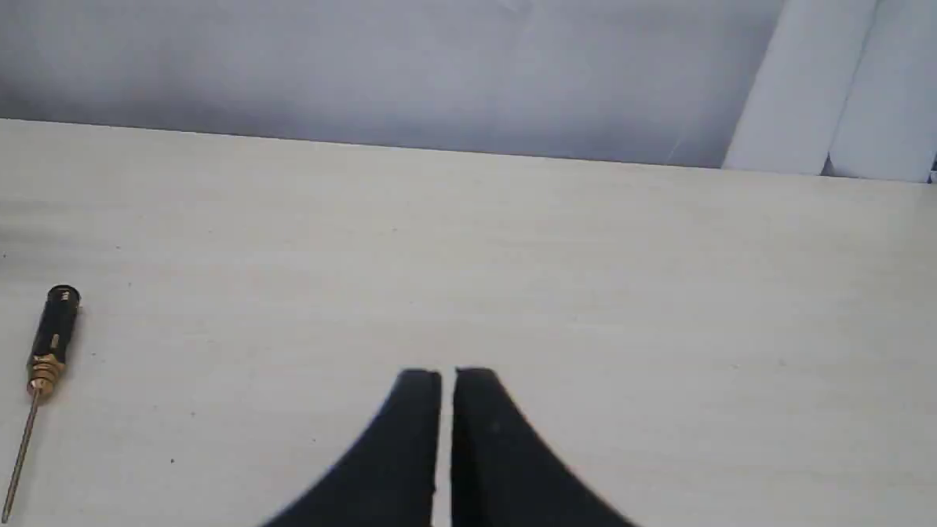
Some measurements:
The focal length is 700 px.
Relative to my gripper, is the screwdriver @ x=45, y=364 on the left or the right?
left
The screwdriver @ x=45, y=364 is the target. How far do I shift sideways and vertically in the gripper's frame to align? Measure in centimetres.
left 20.9 centimetres and down 11.6 centimetres
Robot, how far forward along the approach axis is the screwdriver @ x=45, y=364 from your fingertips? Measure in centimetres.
22.2 centimetres
